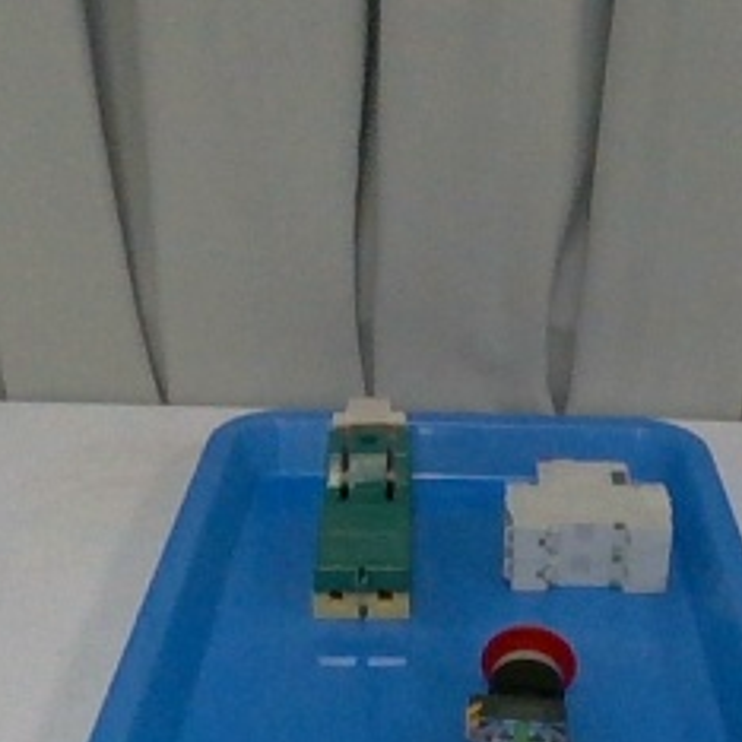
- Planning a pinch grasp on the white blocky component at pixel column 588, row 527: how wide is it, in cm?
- Approx. 7.5cm
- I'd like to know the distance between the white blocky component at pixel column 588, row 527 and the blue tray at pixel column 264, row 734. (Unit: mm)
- Approx. 176mm
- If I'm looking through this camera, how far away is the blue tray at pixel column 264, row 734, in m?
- Approx. 0.506m
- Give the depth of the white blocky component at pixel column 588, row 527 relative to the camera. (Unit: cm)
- Approx. 57.9cm
